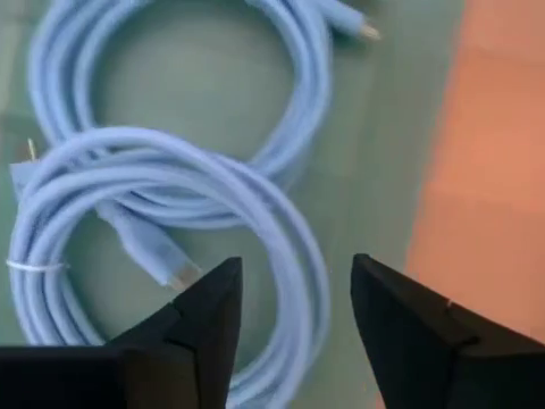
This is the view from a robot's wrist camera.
Suppose you drive the end effector forward by 90 millimetres. Would you still come up short of the light-blue coils at (167, 194)? (yes/no) Answer: No
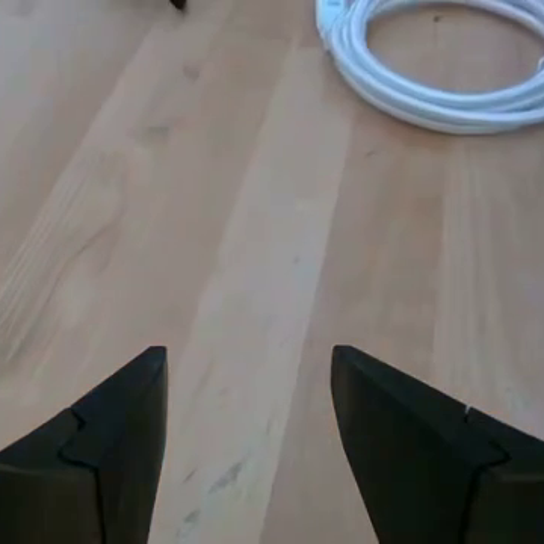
Suppose you drive the end effector forward by 100 millimetres. Would you still come up short of the white coil at (464, 61)? (yes/no) Answer: Yes
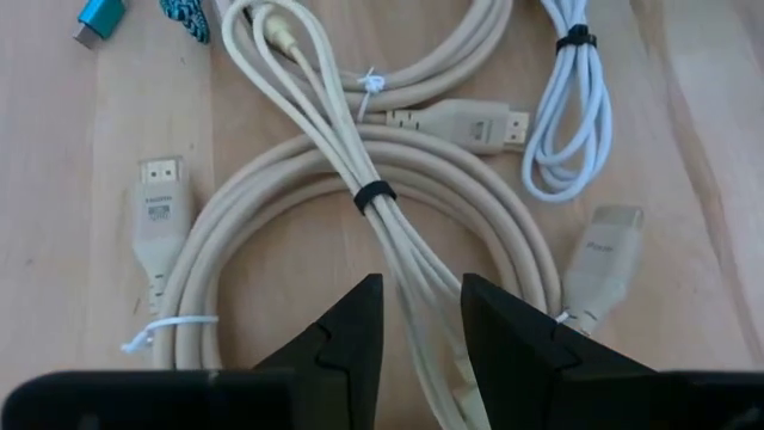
Suppose you drive the end effector forward by 100 millimetres. Would you still come up short of the small teal metal plug at (98, 18)? (yes/no) Answer: No
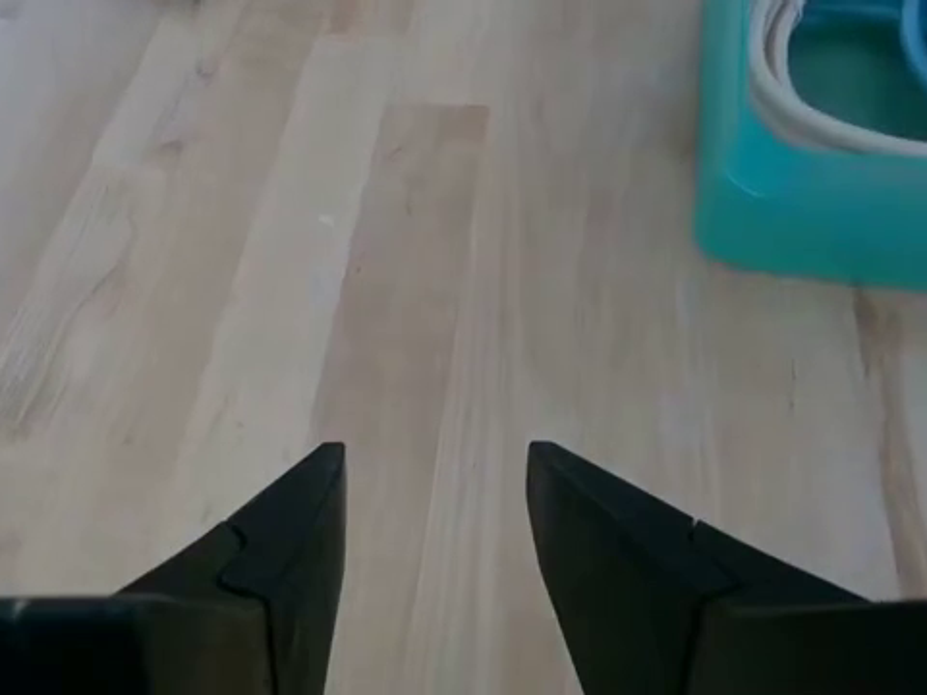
Suppose you drive the end effector forward by 140 millimetres. Would you still come up short of the teal tray at (835, 213)? (yes/no) Answer: No
